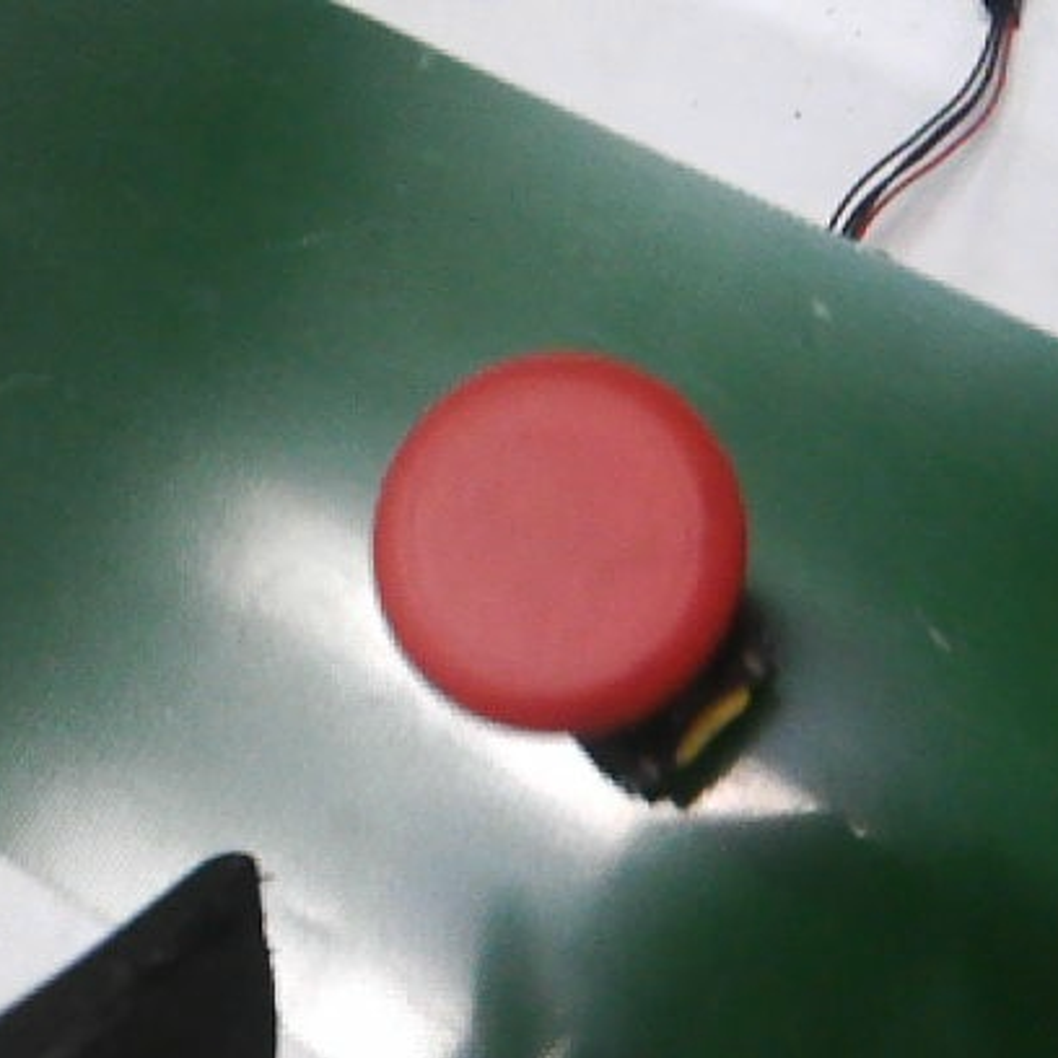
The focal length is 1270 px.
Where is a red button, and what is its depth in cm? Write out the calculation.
Location: (558, 545)
Edges: (542, 726), (579, 355)
Apparent size = sqrt((579 - 542)**2 + (726 - 355)**2) = 373 px
True size ~ 3.7 cm
Depth = focal length * true size / apparent size = 1270 * 3.7 / 373 = 12.6 cm
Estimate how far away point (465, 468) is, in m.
0.123
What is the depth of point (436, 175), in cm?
21.9
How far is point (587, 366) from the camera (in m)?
0.126
